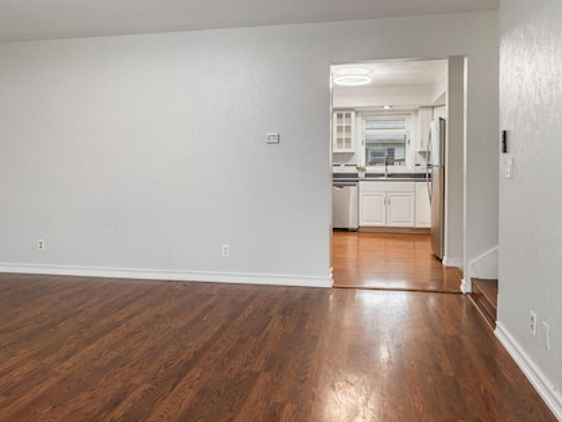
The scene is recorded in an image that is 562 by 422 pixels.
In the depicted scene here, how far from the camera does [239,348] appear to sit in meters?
2.46

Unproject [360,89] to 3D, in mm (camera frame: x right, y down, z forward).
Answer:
(1402, -2133, 6518)

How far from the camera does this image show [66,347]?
2.54m

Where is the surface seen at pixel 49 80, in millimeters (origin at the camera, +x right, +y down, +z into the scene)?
(-2427, -1390, 4130)

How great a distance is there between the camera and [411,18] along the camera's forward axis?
3279mm

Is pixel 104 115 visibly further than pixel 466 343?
Yes

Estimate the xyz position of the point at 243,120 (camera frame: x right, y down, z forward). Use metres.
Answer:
(-0.36, -0.89, 3.74)

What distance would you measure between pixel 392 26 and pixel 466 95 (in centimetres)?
91

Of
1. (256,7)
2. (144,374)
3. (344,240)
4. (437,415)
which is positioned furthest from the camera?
(344,240)

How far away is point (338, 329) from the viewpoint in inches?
106

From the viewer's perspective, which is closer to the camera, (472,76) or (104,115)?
(472,76)

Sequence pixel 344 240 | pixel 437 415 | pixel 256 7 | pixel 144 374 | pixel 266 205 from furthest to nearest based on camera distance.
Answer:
pixel 344 240 > pixel 266 205 > pixel 256 7 > pixel 144 374 > pixel 437 415

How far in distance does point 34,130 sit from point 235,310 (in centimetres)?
300

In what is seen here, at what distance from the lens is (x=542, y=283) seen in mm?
1838

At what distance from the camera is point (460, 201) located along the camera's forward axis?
3979mm

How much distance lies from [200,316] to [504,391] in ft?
6.69

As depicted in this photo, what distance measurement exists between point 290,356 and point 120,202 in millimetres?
2623

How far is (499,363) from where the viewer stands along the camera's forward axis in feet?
7.08

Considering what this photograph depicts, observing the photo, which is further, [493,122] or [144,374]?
[493,122]

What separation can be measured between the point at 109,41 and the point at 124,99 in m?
0.61

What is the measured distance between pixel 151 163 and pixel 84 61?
1.29 meters

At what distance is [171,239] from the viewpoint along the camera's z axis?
4007mm

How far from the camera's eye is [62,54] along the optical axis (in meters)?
4.06
